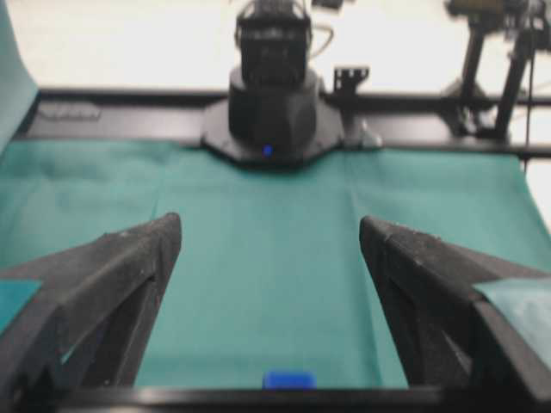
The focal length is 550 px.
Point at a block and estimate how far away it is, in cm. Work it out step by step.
Position in the image: (288, 379)
Edges: (263, 379), (315, 379)
Span in the image = 315 - 263 = 52 px
True span ≈ 3.9 cm
Distance = focal length * true span / span in the image = 550 * 3.9 / 52 = 41.2 cm
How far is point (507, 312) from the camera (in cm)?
9.1
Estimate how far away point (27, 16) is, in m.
3.230
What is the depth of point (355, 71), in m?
0.885
